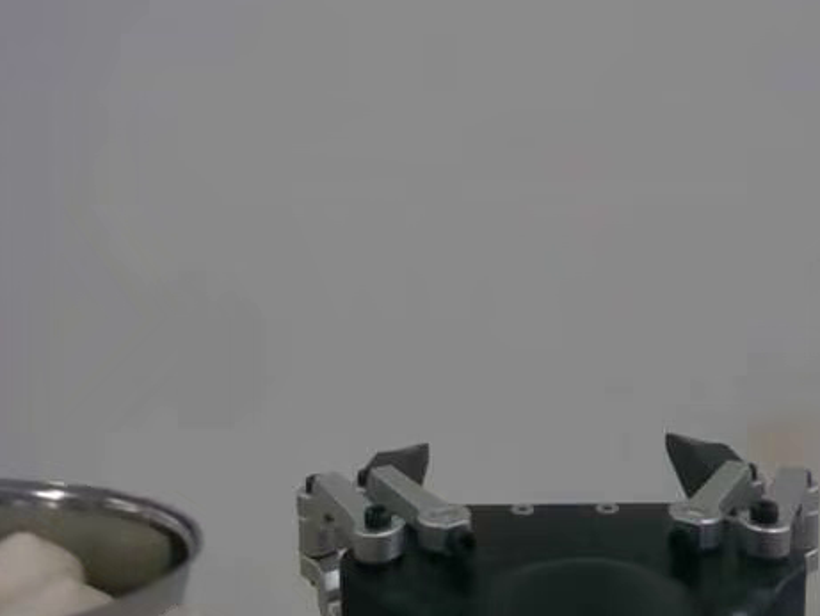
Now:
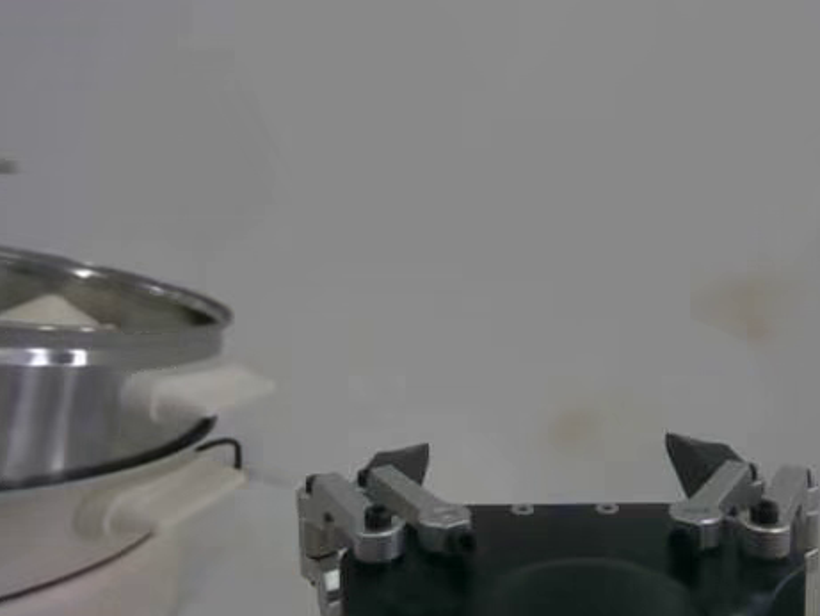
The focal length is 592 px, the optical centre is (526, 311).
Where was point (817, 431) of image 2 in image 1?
out of view
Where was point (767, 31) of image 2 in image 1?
[757, 152]
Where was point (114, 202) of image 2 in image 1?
[119, 389]
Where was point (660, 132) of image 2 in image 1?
[660, 266]
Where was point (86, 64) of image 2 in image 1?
[95, 259]
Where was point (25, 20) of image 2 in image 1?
[44, 225]
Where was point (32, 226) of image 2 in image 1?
[42, 422]
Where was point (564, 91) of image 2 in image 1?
[555, 235]
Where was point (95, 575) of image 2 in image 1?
out of view
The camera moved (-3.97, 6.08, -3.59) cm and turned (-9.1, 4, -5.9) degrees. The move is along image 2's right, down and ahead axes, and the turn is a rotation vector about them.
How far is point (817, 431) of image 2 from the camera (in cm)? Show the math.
Same point in image 1: out of view, so can't triangulate
Depth by eye: about 60.9 cm
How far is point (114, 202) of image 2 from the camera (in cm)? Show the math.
Same point in image 1: (119, 389)
Lens distortion: small
With the camera's turn undone = (119, 389) rotated by (9.1, -4, 5.9) degrees = (55, 250)
Shift in x = 55 - 114 = -59 px
Pixels from centre = 55 - 526 = -471 px
Depth = (focal length * move right - pixels from centre * move ahead) / shift = (592 * (-3.97) - (-471) * (-3.59)) / (-59) = (-2350.24 - 1690.89) / (-59) = -4041.13 / (-59) = 68.5 cm
